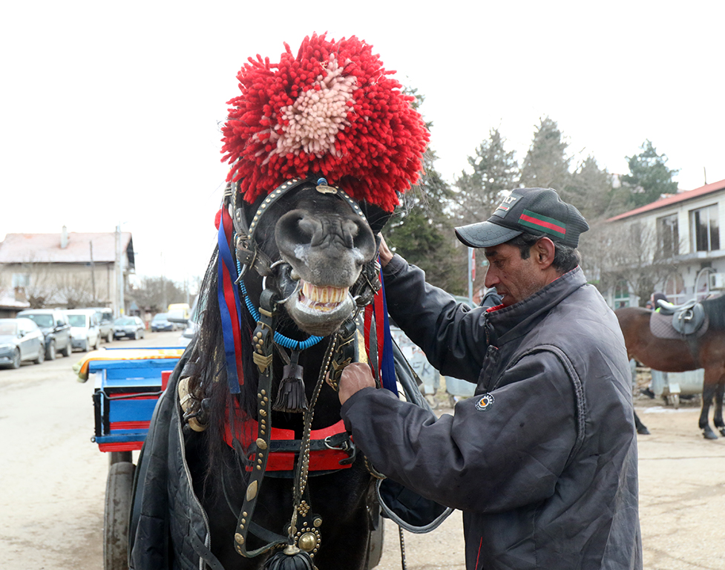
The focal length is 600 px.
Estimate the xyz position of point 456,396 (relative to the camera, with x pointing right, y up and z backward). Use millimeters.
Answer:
(1422, -1699, -9141)

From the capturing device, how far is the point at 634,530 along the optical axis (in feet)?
5.54

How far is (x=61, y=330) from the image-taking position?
19.9 meters

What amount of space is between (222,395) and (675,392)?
9544 mm

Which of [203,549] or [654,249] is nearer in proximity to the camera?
[203,549]

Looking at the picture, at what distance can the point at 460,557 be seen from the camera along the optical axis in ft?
13.3

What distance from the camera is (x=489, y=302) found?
459 centimetres

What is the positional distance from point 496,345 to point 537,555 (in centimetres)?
73

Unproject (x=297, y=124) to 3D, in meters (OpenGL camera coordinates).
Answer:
(-0.18, 0.44, -1.64)

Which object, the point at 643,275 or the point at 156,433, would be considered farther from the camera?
the point at 643,275

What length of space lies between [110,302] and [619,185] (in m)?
38.3

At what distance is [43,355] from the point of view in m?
18.3

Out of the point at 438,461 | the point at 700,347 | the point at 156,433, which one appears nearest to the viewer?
the point at 438,461

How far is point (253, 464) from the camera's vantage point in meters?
1.82

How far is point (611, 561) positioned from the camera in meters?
1.57

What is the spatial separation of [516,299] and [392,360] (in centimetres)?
47

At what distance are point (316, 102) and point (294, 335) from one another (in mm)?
646

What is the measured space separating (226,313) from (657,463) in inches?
232

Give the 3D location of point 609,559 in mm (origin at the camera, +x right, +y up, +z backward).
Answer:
(647, -720, -1573)

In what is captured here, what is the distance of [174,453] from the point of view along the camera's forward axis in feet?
6.56

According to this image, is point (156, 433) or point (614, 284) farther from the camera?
point (614, 284)

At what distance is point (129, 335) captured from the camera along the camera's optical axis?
3284 centimetres

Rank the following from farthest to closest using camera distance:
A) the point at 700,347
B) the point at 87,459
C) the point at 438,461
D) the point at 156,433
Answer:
the point at 700,347, the point at 87,459, the point at 156,433, the point at 438,461
